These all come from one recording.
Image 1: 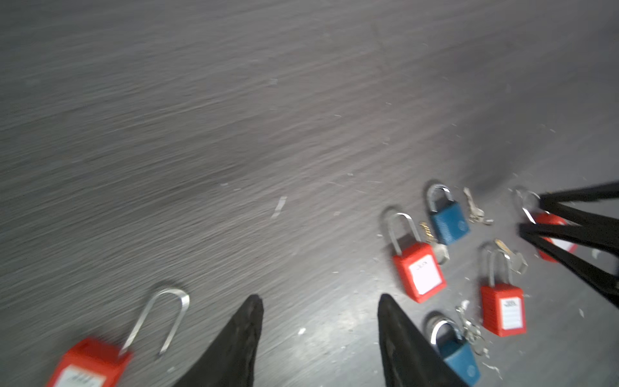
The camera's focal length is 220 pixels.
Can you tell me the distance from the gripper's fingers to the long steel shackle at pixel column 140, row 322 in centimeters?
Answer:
18.8 cm
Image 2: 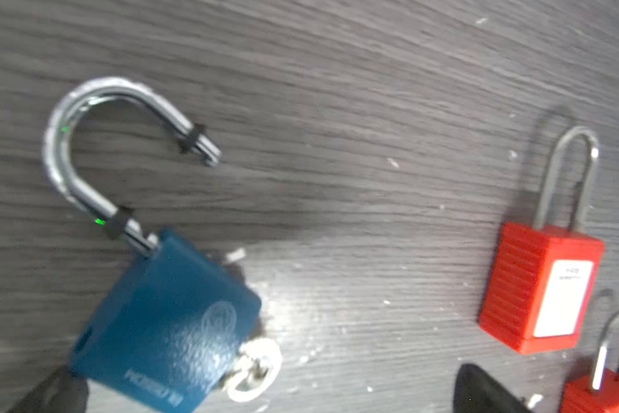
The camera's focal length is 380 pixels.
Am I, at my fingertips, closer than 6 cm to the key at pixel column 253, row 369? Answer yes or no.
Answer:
Yes
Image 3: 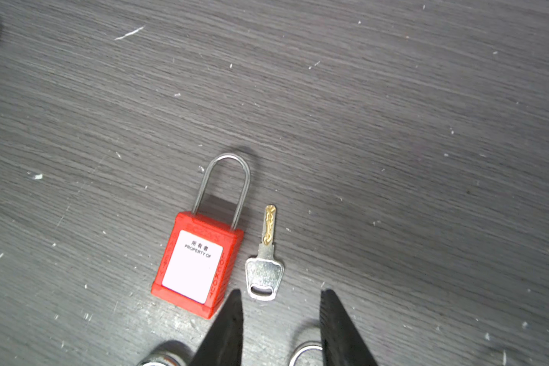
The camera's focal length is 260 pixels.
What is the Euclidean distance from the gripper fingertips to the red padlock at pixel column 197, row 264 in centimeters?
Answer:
7.1 cm
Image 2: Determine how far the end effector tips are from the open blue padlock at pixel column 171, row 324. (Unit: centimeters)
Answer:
2.7 cm
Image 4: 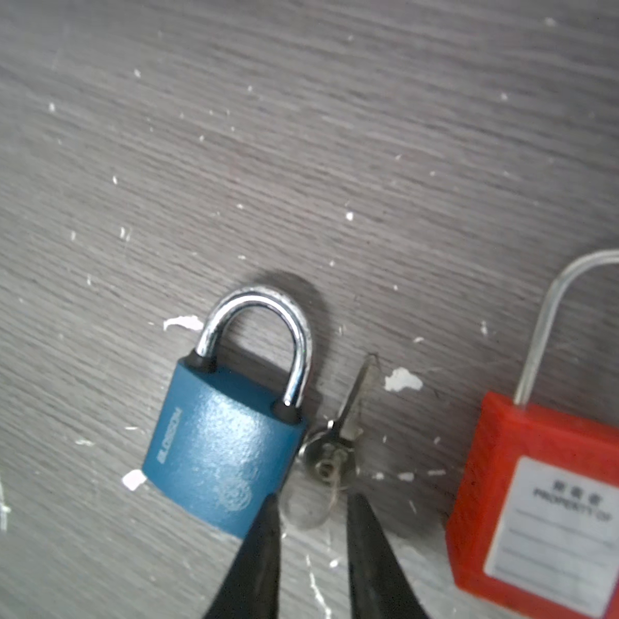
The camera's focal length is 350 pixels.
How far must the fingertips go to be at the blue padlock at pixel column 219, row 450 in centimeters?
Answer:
3.2 cm
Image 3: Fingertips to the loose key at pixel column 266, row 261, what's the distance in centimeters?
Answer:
6.8 cm
